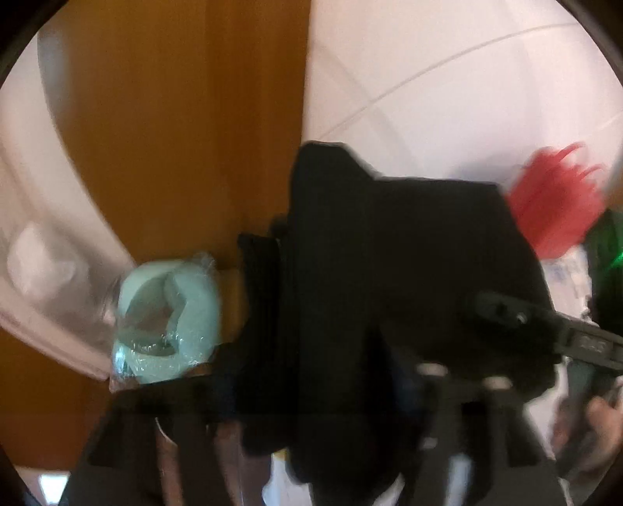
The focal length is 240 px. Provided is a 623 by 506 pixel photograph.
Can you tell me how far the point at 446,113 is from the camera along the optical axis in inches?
14.81

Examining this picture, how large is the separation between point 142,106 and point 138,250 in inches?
13.38

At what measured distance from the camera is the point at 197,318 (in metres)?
0.41

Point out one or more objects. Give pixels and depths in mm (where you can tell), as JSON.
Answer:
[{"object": "folded black fabric garment", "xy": [389, 280]}, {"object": "orange-brown wooden panel", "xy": [187, 128], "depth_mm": 287}, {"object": "smeared red bag", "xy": [557, 210]}]

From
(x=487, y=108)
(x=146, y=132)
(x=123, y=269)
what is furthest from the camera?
(x=123, y=269)

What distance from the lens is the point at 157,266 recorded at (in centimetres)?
48.3

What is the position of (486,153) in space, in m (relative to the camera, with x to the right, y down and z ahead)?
(0.446, -0.279, 0.445)

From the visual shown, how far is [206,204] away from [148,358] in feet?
1.05

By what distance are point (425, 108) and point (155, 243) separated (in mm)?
645

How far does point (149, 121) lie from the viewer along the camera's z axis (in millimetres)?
250

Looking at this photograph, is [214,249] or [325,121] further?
[214,249]

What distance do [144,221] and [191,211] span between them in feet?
0.36

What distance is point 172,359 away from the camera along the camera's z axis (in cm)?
36.8

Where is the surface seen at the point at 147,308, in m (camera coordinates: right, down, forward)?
(-0.349, 0.099, 0.419)

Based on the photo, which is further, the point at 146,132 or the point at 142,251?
the point at 142,251

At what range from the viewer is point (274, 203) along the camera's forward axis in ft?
1.51

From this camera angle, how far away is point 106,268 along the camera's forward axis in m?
0.63

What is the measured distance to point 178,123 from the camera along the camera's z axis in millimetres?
275
